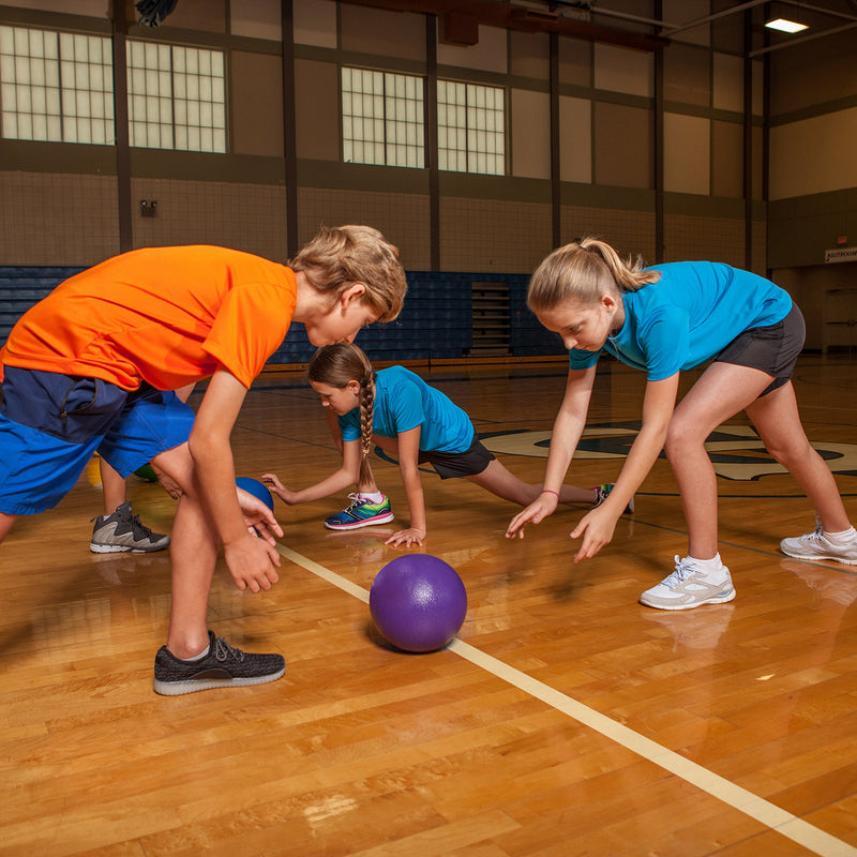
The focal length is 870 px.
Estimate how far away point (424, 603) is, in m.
2.311
